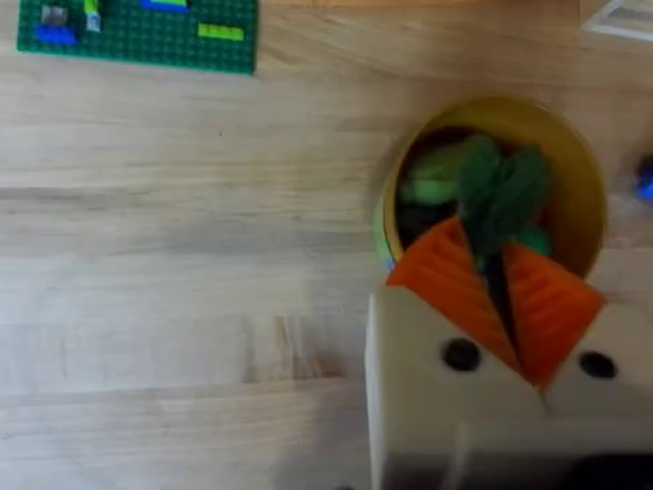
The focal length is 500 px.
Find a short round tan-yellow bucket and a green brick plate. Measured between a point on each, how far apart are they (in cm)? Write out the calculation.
Short round tan-yellow bucket: pixel (570, 162), depth ≈ 32.7 cm
Green brick plate: pixel (138, 31), depth ≈ 37.7 cm
Offset across the image ≈ 32.5 cm
Depth offset = 37.7 - 32.7 = 5.0 cm
Total distance = √(offset across the image² + depth offset²) = √(32.5² + 5.0²) = 32.9 cm
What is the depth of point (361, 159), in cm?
39.9
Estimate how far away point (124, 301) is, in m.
0.349
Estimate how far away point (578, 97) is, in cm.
44.5
